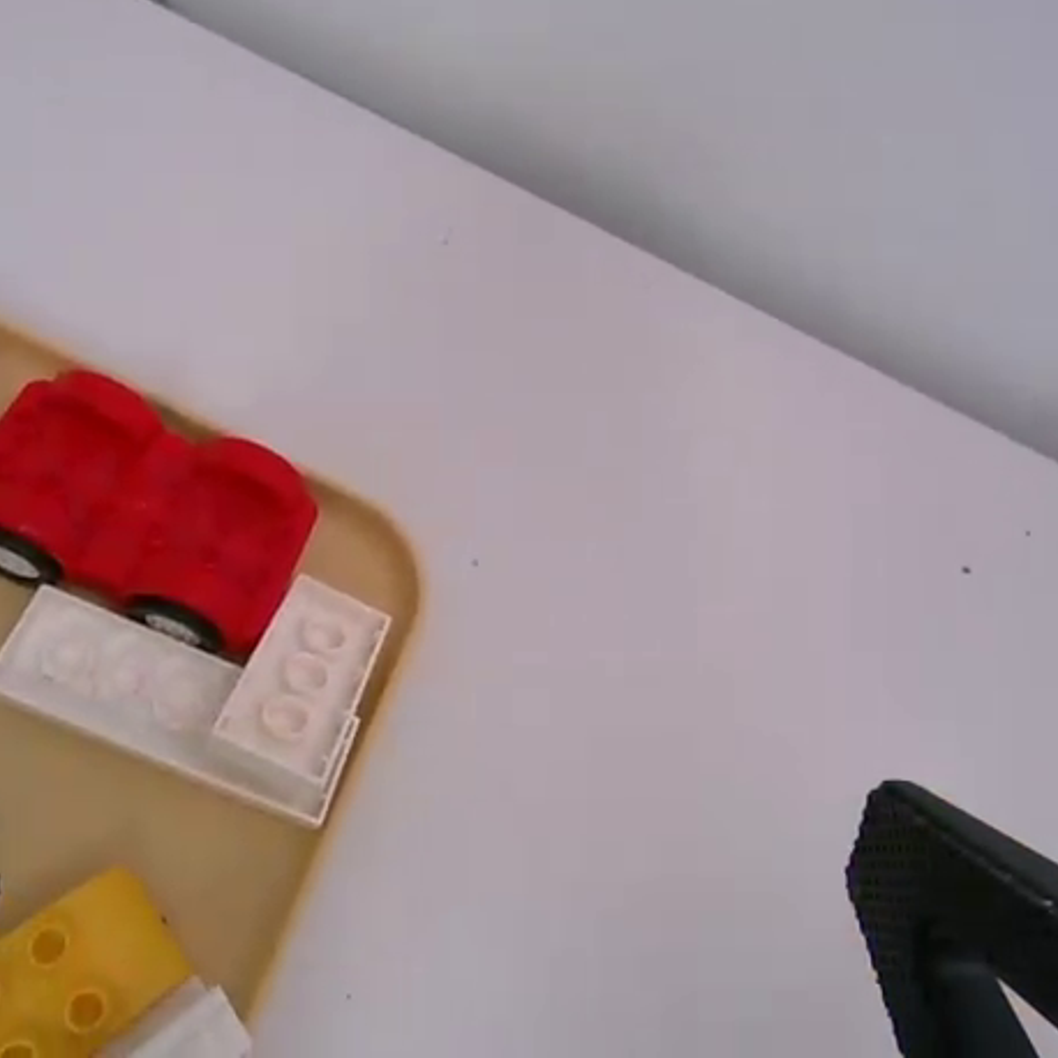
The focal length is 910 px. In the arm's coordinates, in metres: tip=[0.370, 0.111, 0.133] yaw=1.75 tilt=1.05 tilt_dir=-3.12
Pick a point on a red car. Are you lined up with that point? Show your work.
Red car: pixel (137, 507)
Where the gripper would land if lowered straight down: (257, 981)
Offset right in the image ~ -0.048 m
Offset up in the image ~ 0.117 m
Image right, in the arm's axes = (cos(yaw), sin(yaw)) = (cos(1.75), sin(1.75)) = (-0.178, 0.984)
Image up, in the arm's axes = (-sin(yaw), cos(yaw)) = (-0.984, -0.178)
Move = offset right * image right + offset up * image up = -0.048 * (-0.178, 0.984) + 0.117 * (-0.984, -0.178) = (-0.107, -0.068) m
Target = tip + move = (0.370, 0.111) + (-0.107, -0.068) = (0.263, 0.043) m
Distance to move = sqrt((-0.107)**2 + (-0.068)**2) = 0.127 m
Lined up (within 0.02 m)? 0.127 >= 0.02, so no
